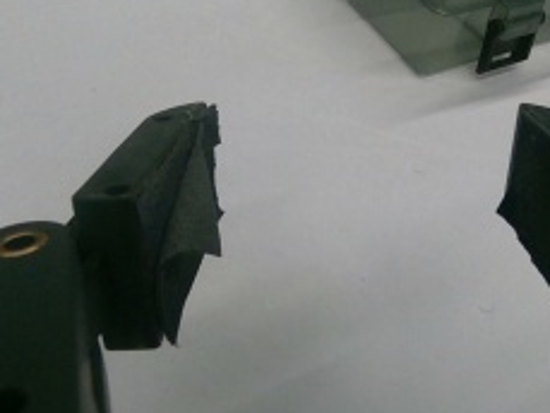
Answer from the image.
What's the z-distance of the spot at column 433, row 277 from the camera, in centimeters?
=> Approximately 15.6 cm.
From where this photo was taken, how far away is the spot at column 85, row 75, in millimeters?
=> Estimated at 203 mm.
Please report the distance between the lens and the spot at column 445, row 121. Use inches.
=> It's about 7.8 in away.
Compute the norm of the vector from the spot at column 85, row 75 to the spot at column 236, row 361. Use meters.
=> ~0.126 m
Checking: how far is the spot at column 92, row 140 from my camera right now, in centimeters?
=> 18.3 cm.
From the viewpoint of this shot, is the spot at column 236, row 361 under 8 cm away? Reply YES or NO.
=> NO
